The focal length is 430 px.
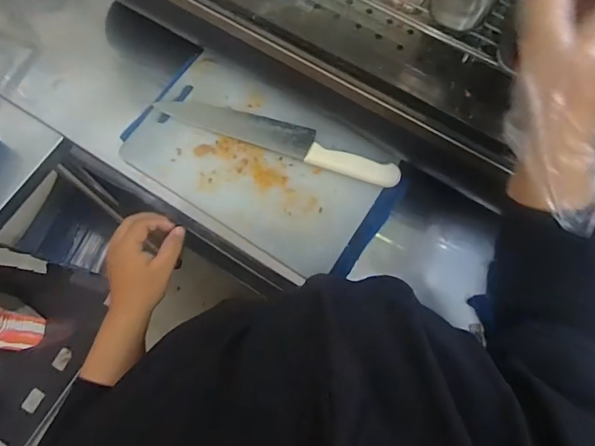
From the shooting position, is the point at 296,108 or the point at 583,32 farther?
the point at 296,108

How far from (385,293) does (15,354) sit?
4.358ft

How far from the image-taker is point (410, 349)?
301 mm

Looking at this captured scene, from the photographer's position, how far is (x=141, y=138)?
24.85 inches

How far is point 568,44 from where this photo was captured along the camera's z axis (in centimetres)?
28.4

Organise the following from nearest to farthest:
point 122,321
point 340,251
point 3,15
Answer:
point 122,321 → point 340,251 → point 3,15

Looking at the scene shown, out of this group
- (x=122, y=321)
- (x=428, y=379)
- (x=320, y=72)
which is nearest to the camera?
(x=428, y=379)

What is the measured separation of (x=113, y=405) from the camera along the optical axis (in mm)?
802

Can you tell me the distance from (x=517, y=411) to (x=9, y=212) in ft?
2.261

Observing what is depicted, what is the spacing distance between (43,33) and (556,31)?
3.144ft

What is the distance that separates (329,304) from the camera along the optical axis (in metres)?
0.345

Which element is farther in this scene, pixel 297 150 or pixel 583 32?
pixel 297 150

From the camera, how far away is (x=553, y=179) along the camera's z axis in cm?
31.4

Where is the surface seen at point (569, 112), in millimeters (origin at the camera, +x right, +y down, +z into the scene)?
(186, -76, 299)

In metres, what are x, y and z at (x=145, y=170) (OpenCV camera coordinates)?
(-0.220, -0.076, 0.615)

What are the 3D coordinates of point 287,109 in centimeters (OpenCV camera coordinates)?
(-1.6, -17.0, 64.4)

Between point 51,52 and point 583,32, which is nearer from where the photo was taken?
point 583,32

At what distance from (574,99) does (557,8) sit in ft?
0.197

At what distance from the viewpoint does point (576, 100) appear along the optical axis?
296 mm

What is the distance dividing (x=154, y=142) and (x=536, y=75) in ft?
1.638

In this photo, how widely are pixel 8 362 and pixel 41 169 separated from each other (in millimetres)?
933

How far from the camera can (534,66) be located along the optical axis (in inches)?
11.84

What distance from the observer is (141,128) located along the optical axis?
25.07 inches
